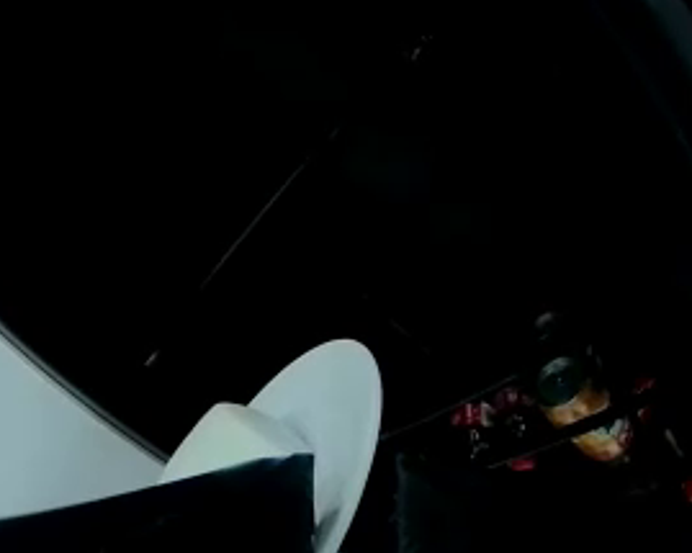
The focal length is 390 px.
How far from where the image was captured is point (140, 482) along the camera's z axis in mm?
501

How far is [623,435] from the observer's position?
0.989ft

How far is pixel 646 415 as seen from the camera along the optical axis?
0.284 meters

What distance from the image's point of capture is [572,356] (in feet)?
1.045

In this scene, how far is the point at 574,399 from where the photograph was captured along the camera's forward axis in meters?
0.293

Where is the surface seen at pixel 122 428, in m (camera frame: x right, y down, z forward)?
(-0.160, 0.109, 0.246)

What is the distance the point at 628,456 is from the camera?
311 millimetres

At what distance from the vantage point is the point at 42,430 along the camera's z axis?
0.447 meters

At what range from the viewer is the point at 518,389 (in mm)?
409

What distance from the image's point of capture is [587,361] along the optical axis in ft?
1.000
